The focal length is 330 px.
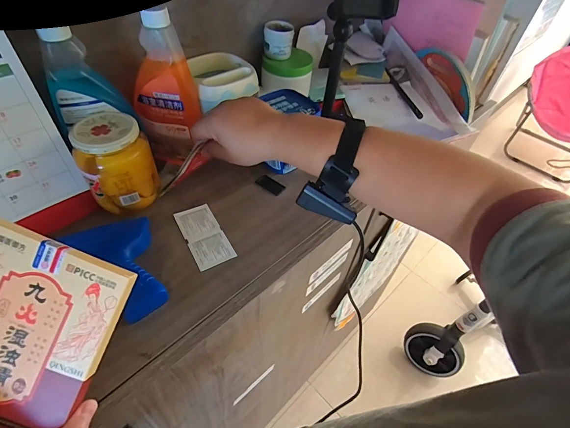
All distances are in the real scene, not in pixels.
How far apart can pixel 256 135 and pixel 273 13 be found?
1.085 feet

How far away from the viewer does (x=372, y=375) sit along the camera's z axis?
154.7 centimetres

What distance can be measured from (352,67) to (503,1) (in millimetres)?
267

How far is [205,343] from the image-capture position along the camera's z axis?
353mm

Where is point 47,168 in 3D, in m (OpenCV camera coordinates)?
(-0.274, -0.053, 0.384)

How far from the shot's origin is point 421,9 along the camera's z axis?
0.619 meters

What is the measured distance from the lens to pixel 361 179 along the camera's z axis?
338mm

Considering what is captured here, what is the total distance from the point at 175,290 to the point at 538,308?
0.335 meters

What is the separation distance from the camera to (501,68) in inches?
26.33

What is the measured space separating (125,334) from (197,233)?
0.144m

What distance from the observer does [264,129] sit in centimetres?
36.3

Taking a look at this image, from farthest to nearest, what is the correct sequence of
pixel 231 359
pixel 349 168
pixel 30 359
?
pixel 231 359 → pixel 349 168 → pixel 30 359

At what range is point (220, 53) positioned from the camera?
0.514 m

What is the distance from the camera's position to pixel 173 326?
0.355m

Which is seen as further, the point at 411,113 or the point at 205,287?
the point at 411,113

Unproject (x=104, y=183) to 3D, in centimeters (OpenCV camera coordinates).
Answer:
(-21.2, -3.6, 39.2)

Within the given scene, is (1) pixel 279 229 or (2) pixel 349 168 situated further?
(1) pixel 279 229

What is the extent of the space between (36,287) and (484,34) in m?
0.722

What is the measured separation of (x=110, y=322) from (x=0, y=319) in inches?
3.07

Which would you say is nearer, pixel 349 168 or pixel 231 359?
pixel 349 168

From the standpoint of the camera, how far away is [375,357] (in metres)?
1.583

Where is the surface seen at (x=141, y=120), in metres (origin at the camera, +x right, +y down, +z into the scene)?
(-0.207, -0.134, 0.481)

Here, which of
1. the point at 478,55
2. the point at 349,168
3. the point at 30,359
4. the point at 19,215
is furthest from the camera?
the point at 478,55
